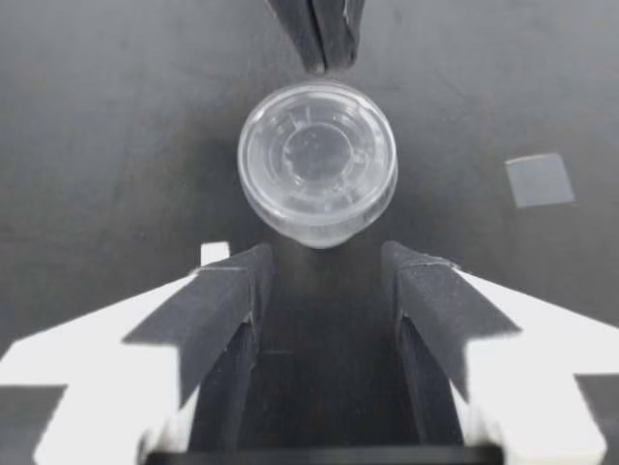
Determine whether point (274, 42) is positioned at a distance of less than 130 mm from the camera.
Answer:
No.
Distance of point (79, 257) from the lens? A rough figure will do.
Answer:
184 mm.
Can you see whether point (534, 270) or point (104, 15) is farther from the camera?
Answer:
Point (104, 15).
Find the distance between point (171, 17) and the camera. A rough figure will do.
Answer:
223 mm.
